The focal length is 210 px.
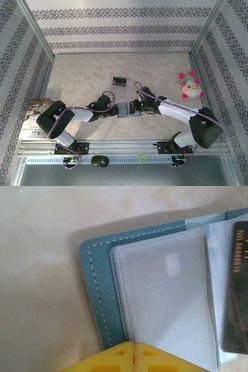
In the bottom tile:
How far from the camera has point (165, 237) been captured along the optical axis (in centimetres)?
9.5

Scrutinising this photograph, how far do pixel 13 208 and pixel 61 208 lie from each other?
0.017 m

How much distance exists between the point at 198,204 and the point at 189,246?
0.151 feet

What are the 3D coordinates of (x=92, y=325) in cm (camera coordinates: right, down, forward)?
(-1.3, 2.0, 8.8)

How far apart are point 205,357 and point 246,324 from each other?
31 millimetres

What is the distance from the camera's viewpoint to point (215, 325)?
0.120 meters

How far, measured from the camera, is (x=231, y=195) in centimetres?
15.7

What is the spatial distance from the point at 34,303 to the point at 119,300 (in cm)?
3.3

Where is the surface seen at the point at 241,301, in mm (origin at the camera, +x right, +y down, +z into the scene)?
(69, 14, 118)

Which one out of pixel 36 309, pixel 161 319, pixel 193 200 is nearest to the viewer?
pixel 36 309

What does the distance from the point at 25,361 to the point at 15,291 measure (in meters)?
0.025

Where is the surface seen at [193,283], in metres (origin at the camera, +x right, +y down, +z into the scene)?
(0.037, 0.002, 0.107)

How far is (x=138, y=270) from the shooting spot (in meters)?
0.089

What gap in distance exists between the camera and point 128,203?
0.099 m

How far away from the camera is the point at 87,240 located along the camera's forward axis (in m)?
0.082

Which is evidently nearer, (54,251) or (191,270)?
(54,251)

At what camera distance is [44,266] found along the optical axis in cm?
7.7

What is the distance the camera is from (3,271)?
7.0 cm

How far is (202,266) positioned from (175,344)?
4.4 centimetres

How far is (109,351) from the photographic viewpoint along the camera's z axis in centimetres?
8.1

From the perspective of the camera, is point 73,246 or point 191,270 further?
point 191,270

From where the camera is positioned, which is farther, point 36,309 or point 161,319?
point 161,319

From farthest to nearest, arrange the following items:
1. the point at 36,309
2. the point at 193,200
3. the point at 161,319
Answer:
1. the point at 193,200
2. the point at 161,319
3. the point at 36,309
